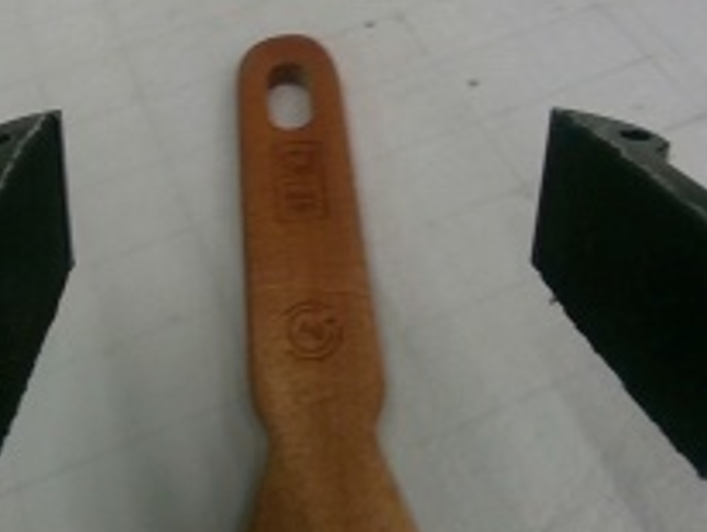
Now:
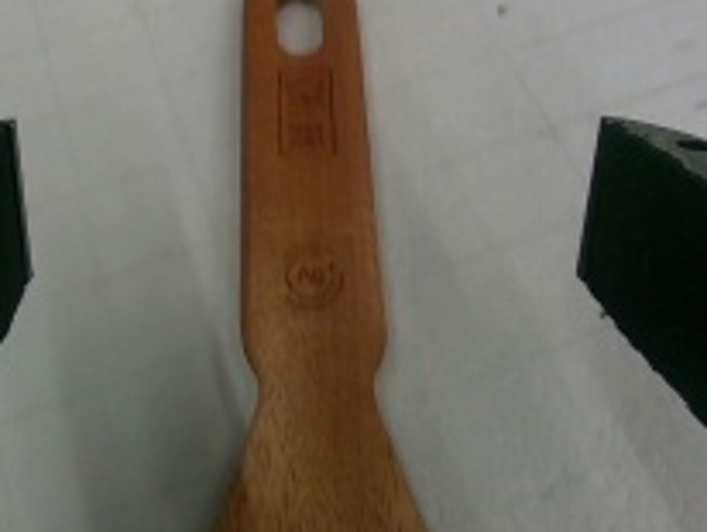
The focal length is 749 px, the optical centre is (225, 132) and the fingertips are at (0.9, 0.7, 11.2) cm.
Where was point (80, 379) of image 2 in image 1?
[100, 439]
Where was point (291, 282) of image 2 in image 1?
[293, 337]
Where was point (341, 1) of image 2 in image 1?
[326, 79]
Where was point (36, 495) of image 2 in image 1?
out of view
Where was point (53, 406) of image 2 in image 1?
[77, 466]
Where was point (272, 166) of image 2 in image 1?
[271, 231]
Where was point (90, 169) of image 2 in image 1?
[100, 244]
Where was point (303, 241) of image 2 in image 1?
[302, 299]
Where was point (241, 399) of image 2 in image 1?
[251, 452]
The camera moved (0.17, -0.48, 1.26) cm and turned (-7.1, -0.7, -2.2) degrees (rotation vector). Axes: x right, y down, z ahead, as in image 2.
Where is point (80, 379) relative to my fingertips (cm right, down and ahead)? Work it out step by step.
Same point in image 1: (100, 439)
Lens distortion: small
With the camera's turn undone = (100, 439) rotated by (7.1, 0.7, 2.2) degrees = (105, 330)
Parallax in y = 330 − 379 = -49 px
Pixels from centre = 330 − 132 = 198 px
Depth = (focal length × move down − pixels from centre × move ahead) ÷ parallax = (749 × (-0.48) − 198 × 1.26) ÷ (-49) = (-359.52 − 249.48) ÷ (-49) = -609 ÷ (-49) = 12.4 cm
Right of the camera = (x − centre x) × depth ÷ focal length = (80 − 225) × 12.4 ÷ 749 = -2.4 cm
Down from the camera = (y − centre y) × depth ÷ focal length = (379 − 132) × 12.4 ÷ 749 = 4.1 cm
Offset = (right, down, depth) − fingertips = (-2.4, 4.1, 12.4) − (0.9, 0.7, 11.2) = (-3.3, 3.4, 1.2) cm
Would closing now pinch that exact spot? no
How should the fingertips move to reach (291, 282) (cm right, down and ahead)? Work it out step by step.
Same point in image 1: (293, 337)
Lens distortion: small
With the camera's turn undone = (293, 337) rotated by (7.1, 0.7, 2.2) degrees = (294, 243)
Parallax in y = 243 − 282 = -39 px
Pixels from centre = 243 − 132 = 111 px
Depth = (focal length × move down − pixels from centre × move ahead) ÷ parallax = (749 × (-0.48) − 111 × 1.26) ÷ (-39) = (-359.52 − 139.86) ÷ (-39) = -499.38 ÷ (-39) = 12.8 cm
Right of the camera = (x − centre x) × depth ÷ focal length = (291 − 225) × 12.8 ÷ 749 = 1.1 cm
Down from the camera = (y − centre y) × depth ÷ focal length = (282 − 132) × 12.8 ÷ 749 = 2.6 cm
Offset = (right, down, depth) − fingertips = (1.1, 2.6, 12.8) − (0.9, 0.7, 11.2) = (0.2, 1.9, 1.6) cm
Would closing now pinch that exact spot? no
